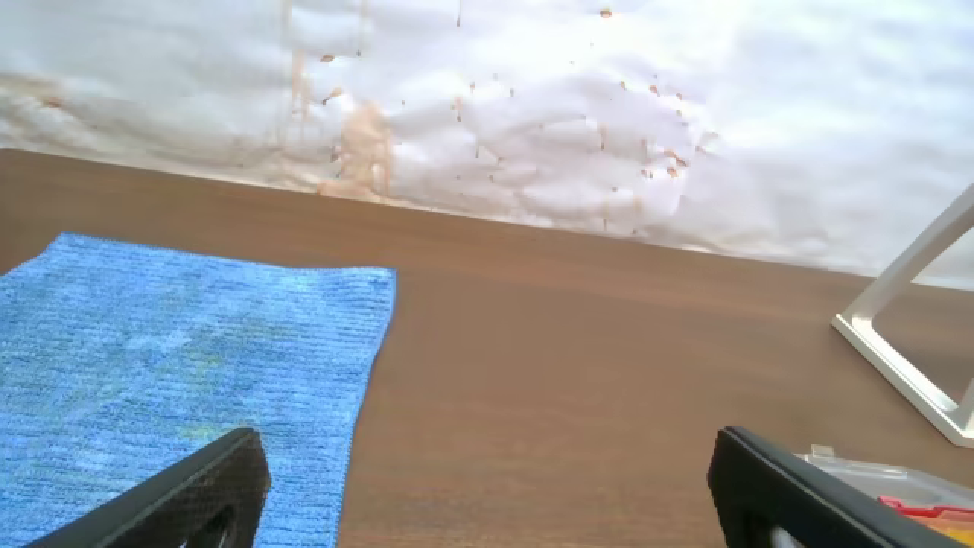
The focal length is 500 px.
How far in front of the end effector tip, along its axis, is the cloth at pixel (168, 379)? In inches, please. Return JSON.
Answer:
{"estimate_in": 6.7}
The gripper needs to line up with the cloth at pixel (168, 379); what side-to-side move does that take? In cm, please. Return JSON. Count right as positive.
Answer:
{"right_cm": -21.1}
